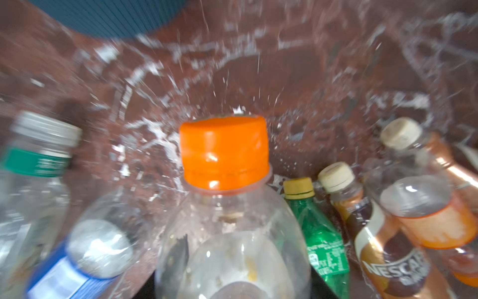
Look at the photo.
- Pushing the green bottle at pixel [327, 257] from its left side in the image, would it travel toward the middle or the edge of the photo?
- The edge
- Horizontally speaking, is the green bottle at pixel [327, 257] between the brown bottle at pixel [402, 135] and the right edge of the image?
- No
